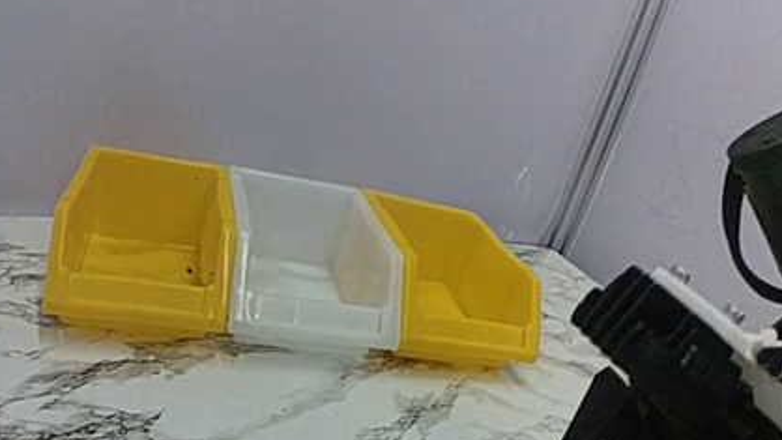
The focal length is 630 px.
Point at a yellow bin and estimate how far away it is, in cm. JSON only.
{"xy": [143, 248], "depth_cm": 50.3}
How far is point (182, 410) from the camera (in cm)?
35.2
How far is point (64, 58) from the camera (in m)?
0.464
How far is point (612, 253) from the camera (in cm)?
85.3
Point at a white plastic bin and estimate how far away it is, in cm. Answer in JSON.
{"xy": [317, 279], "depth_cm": 55.4}
